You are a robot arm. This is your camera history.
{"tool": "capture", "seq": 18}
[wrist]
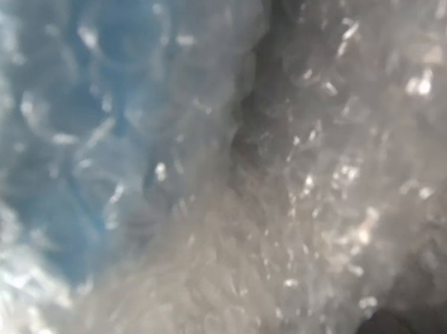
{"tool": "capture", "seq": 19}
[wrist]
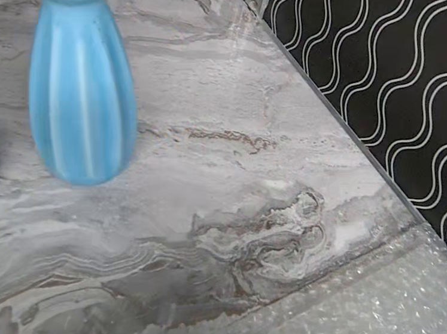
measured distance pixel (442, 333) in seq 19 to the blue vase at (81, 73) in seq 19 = 263 mm
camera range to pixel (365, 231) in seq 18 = 73 mm
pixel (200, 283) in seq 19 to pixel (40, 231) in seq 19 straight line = 97 mm
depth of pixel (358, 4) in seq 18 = 58 mm
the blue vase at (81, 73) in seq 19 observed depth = 211 mm
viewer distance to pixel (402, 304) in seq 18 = 71 mm
